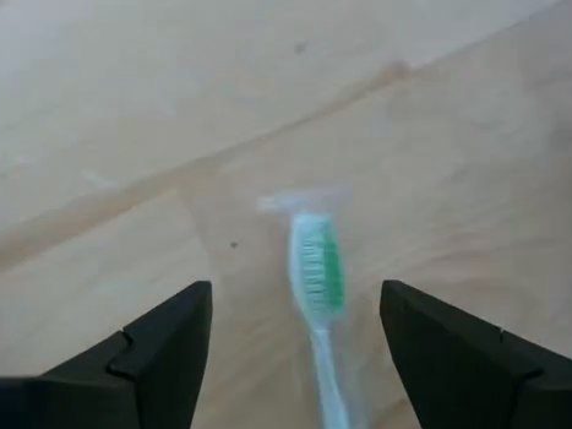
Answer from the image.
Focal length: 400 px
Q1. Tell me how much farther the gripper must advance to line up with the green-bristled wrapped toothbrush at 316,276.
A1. 1.6 centimeters

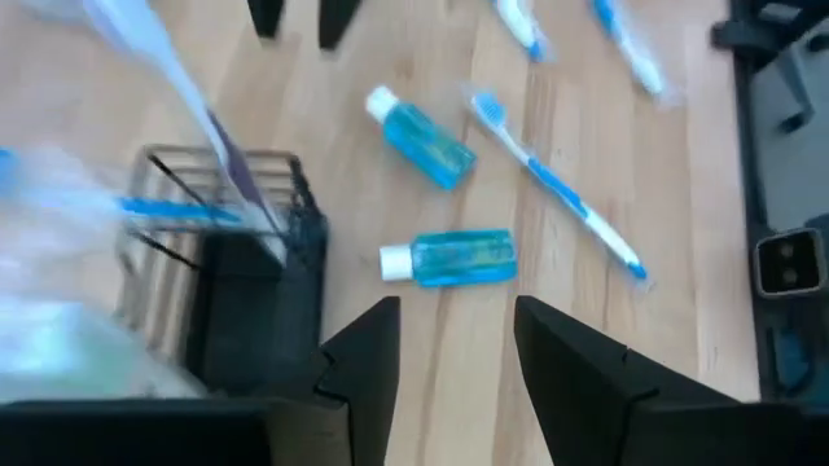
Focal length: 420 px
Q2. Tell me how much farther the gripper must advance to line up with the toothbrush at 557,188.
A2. 20.8 centimeters

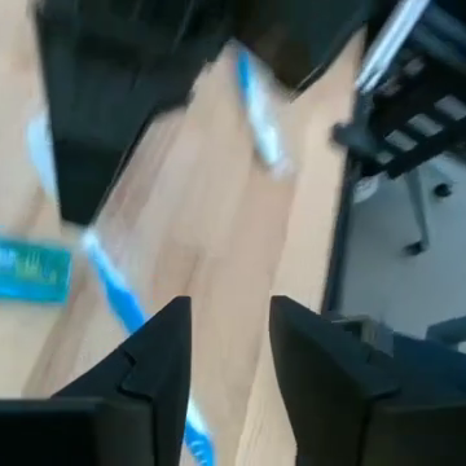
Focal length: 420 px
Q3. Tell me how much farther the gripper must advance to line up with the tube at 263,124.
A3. 28.5 centimeters

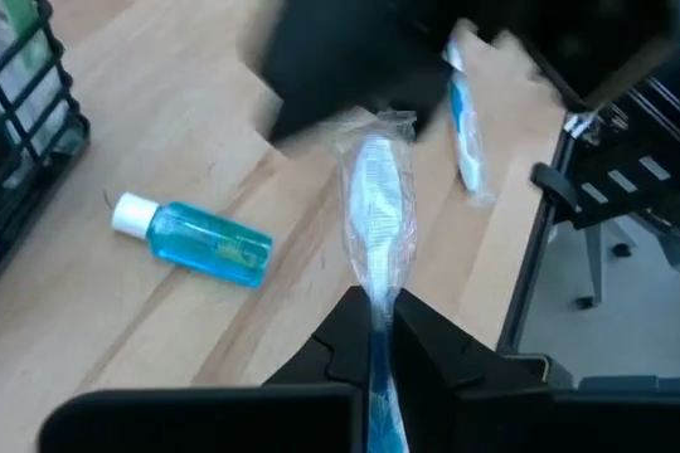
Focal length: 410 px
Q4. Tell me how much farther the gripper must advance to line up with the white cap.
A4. 11.7 centimeters

